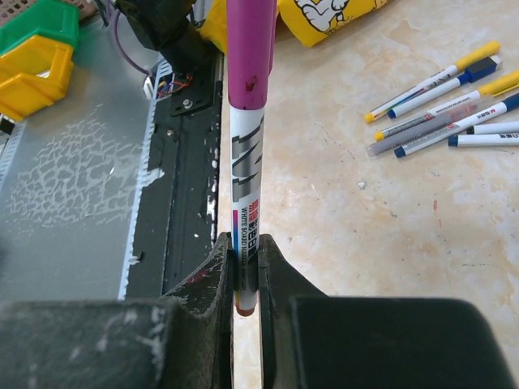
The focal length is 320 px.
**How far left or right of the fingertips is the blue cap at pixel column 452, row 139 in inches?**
About 7.2in right.

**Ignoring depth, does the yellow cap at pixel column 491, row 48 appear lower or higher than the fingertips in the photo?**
The yellow cap at pixel column 491, row 48 is higher in the photo.

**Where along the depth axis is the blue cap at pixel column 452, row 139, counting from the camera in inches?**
Around 11.4in.

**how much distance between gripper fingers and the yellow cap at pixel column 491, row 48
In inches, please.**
About 12.9in straight-line.

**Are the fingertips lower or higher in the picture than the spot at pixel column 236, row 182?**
In the picture, the fingertips appear lower than the spot at pixel column 236, row 182.

